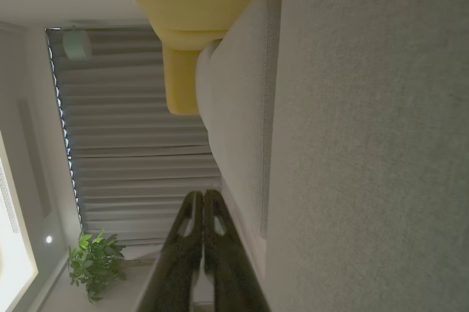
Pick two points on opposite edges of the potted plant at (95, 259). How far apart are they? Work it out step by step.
Physical size ≈ 74.5 cm
Opposite edges: (93, 236), (99, 299)
Apparent size = sqrt((99 - 93)^2 + (299 - 236)^2) = 63 px
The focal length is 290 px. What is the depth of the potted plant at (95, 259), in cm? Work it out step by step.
Distance from the camera = focal length * physical size / apparent size = 290 * 74.5 / 63 = 342.9 cm
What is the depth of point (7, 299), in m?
2.806
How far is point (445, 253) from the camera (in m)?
0.125
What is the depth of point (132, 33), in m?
3.352
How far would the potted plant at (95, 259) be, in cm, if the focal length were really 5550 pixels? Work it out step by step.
Distance from the camera = focal length * physical size / apparent size = 5550 * 74.5 / 63 = 6563.1 cm
